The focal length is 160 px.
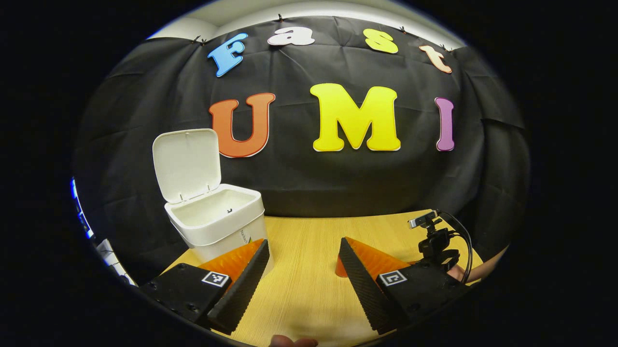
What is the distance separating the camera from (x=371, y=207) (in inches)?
24.50

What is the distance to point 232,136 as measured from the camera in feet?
1.811

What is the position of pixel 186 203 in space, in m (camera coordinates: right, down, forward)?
(-0.292, 0.072, 0.285)

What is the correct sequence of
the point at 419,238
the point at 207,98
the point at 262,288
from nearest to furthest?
the point at 262,288, the point at 419,238, the point at 207,98

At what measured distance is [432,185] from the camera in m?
0.556

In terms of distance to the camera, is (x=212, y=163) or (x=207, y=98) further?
(x=207, y=98)

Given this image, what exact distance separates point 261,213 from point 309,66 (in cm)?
62.6

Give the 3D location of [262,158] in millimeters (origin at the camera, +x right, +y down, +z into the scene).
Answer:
(-174, -81, 574)

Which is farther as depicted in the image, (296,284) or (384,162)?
(384,162)

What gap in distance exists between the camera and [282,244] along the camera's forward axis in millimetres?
504

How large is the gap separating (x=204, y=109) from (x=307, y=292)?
0.861m

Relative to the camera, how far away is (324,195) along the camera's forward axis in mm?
601

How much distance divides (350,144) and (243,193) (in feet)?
1.319

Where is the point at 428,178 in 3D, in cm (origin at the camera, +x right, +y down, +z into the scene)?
(55.0, 0.4, 54.2)

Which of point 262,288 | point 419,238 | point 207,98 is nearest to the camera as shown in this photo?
point 262,288

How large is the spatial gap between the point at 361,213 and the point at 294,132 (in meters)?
0.479

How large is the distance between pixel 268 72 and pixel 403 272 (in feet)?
2.449

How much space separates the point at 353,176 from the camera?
0.559m

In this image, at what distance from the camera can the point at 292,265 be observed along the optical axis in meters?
0.403

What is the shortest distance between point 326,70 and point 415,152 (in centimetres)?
50.9

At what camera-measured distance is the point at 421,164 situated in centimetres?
51.8

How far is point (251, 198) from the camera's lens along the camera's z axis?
1.166 feet

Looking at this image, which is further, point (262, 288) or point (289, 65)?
point (289, 65)
